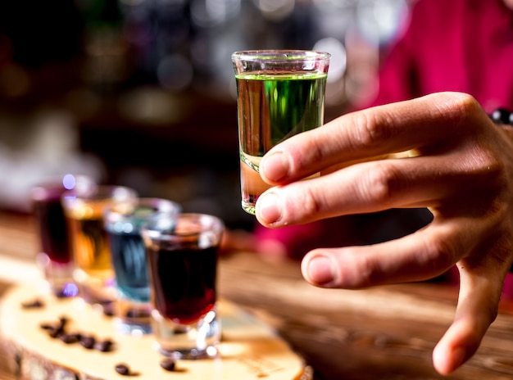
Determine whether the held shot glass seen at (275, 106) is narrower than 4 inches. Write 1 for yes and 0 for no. 1
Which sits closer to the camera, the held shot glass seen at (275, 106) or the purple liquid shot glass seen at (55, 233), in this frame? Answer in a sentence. Measured from the camera, the closer of the held shot glass seen at (275, 106) and the purple liquid shot glass seen at (55, 233) is the held shot glass.
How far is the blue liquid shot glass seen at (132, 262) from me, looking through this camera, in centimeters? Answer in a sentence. From where the picture was taken, the blue liquid shot glass seen at (132, 262) is about 58.7 centimeters away.
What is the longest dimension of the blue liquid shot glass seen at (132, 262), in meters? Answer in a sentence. The longest side of the blue liquid shot glass seen at (132, 262) is approximately 0.074 meters.
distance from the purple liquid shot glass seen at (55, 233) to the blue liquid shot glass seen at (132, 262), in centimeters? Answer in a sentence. From the purple liquid shot glass seen at (55, 233) to the blue liquid shot glass seen at (132, 262) it is 10.2 centimeters.
